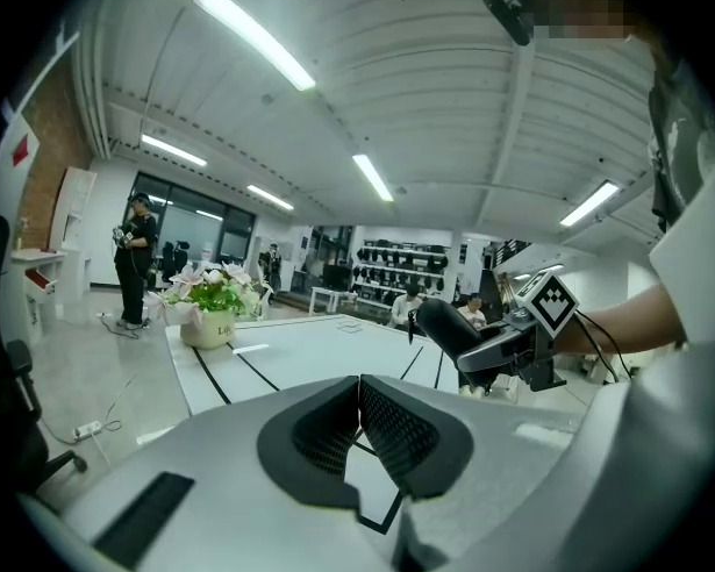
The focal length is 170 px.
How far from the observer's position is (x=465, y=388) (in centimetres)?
160.1

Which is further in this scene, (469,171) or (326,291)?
(326,291)

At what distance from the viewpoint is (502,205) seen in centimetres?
244.6

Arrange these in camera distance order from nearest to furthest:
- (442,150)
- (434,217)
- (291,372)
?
(291,372) < (442,150) < (434,217)

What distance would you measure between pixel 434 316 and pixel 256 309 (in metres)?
0.341

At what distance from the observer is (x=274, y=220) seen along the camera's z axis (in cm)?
476.7

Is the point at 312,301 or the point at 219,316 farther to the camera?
the point at 312,301

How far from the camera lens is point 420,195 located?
9.972 feet

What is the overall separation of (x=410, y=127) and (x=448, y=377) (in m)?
2.422

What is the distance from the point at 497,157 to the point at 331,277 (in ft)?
10.611

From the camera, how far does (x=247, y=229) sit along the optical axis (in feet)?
14.354

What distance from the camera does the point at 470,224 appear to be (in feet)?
11.005

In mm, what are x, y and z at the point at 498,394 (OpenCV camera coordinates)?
(1691, 1318, 1567)

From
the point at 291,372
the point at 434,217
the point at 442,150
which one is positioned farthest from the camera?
the point at 434,217

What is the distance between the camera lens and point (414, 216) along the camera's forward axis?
152.96 inches

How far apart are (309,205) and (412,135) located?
3.110 m

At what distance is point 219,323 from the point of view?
1.000 feet

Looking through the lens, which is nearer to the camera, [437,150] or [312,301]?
[437,150]

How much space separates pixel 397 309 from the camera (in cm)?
256.1

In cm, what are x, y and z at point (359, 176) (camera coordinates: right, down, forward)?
(3.8, -196.1, 282.2)

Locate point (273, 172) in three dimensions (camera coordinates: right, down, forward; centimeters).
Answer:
(-171.5, -232.0, 302.7)

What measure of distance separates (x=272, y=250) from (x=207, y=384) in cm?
466.8

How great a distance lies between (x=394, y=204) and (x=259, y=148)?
2.848 m
